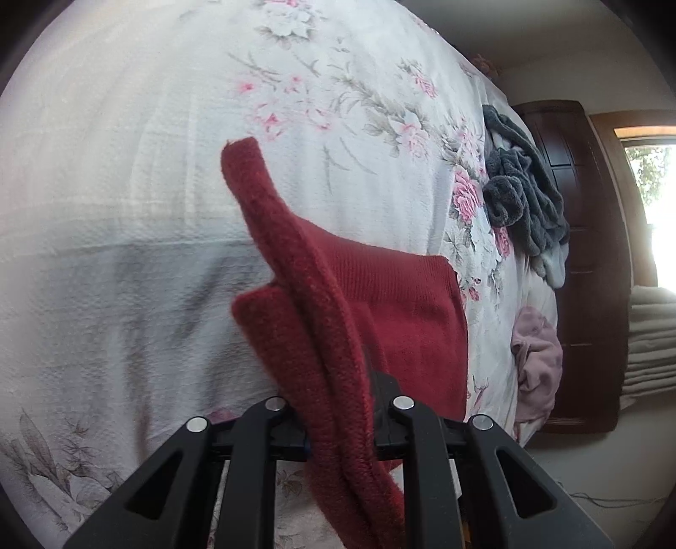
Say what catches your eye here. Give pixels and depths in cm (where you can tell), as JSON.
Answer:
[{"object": "dark red knitted garment", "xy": [393, 303], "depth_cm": 33.3}, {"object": "dark grey crumpled garment", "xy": [519, 194], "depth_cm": 53.2}, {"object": "floral bedspread", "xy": [126, 168]}]

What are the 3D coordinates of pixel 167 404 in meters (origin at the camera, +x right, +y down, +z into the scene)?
(-0.141, 0.097, 0.163)

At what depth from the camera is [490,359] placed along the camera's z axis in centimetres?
51.8

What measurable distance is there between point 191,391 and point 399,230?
12.95 inches

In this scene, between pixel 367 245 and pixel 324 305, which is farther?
pixel 367 245

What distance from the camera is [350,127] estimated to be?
326 millimetres

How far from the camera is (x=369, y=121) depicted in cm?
34.9

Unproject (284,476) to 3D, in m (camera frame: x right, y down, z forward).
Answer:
(-0.056, 0.199, 0.217)

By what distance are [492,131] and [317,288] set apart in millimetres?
939

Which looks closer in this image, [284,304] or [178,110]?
[284,304]

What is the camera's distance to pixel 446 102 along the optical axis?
19.88 inches

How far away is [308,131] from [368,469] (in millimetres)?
339

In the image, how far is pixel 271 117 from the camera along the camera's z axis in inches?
10.04

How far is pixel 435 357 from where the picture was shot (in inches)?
14.68

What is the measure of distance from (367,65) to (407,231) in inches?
13.51

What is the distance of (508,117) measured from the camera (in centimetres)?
67.2

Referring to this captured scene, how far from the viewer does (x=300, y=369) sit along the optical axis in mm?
77

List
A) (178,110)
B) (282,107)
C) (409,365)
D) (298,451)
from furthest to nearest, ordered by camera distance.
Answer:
(409,365) > (282,107) > (178,110) > (298,451)
